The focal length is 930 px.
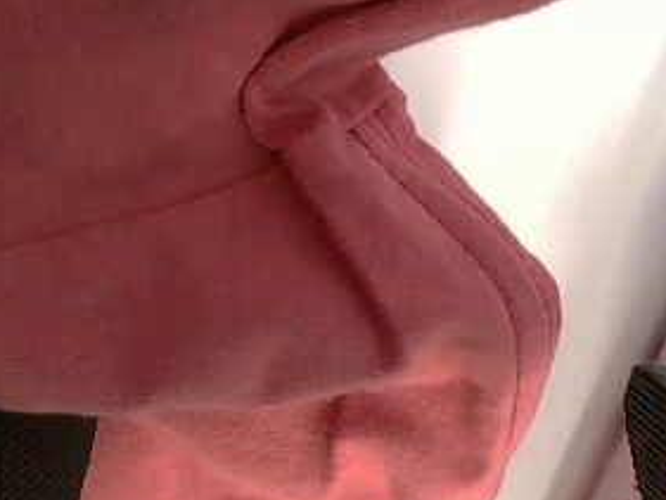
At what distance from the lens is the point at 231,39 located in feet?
0.384

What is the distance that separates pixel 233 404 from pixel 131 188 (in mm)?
33

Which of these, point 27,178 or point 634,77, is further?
point 634,77

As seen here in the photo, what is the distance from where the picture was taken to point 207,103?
122mm

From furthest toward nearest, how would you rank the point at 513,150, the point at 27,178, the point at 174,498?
the point at 513,150 → the point at 174,498 → the point at 27,178

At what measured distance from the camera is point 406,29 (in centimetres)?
12.5

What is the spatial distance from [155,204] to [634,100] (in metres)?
0.150

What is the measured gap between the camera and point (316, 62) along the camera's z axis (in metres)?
0.125

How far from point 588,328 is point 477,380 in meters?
0.129

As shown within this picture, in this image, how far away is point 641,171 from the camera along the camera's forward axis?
9.85 inches

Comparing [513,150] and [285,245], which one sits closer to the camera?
[285,245]

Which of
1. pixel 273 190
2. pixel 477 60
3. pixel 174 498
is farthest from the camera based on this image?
pixel 477 60

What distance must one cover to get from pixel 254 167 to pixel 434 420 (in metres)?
0.053

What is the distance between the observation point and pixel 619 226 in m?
0.254

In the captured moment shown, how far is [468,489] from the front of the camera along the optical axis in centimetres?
16.2

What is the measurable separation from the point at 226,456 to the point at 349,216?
4.6 centimetres

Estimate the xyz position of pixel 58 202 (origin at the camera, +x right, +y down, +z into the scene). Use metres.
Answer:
(-0.034, -0.006, 0.118)

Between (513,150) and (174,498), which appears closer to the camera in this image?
(174,498)

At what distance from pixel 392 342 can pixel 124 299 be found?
39 mm

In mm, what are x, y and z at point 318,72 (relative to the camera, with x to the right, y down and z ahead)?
(-2, -24, 128)

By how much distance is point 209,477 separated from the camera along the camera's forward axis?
156 millimetres

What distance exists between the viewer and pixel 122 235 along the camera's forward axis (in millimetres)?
123

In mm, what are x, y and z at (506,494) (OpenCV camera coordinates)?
(52, 74, 278)
